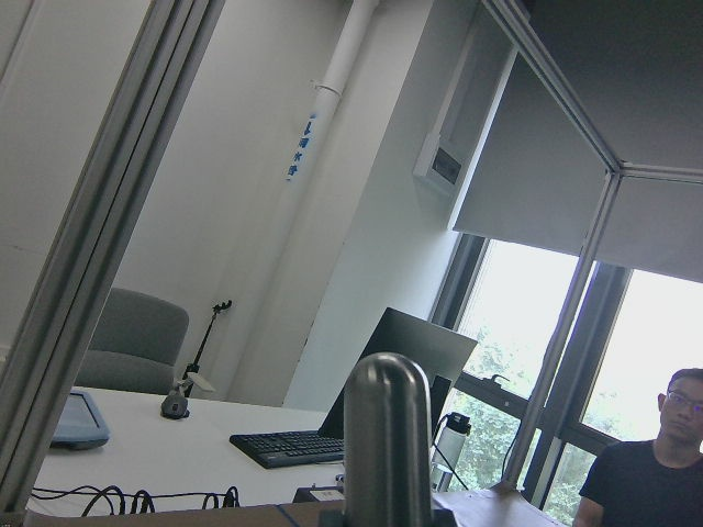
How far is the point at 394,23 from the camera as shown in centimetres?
261.1

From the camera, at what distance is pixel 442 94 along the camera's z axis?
272.4cm

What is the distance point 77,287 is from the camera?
50.8 cm

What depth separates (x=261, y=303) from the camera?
2.67 m

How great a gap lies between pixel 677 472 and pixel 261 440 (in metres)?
1.40

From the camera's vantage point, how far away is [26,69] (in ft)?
6.63

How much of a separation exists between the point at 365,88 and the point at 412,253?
35.90 inches

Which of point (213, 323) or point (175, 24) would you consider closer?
point (175, 24)

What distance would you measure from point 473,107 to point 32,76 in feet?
7.16

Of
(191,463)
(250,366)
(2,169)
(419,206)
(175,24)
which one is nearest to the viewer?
(175,24)

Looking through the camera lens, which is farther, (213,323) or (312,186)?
(213,323)

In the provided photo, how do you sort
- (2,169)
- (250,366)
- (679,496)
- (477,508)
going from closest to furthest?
(477,508), (679,496), (2,169), (250,366)

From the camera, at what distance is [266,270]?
2653 mm

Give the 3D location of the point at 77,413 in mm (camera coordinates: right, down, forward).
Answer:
(-552, 296, 1026)

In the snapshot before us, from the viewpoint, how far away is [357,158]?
2.53 metres

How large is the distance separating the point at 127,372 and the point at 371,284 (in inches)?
48.49

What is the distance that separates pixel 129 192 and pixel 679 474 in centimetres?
192.2

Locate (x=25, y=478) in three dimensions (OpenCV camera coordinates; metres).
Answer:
(-0.331, 0.215, 0.516)

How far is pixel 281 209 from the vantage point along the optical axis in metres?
2.65

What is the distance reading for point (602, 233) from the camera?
1338mm

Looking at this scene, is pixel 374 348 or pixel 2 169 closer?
pixel 374 348

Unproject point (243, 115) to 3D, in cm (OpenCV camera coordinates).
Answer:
(-57.6, -80.0, 270.9)

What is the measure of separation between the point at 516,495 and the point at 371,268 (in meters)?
1.48
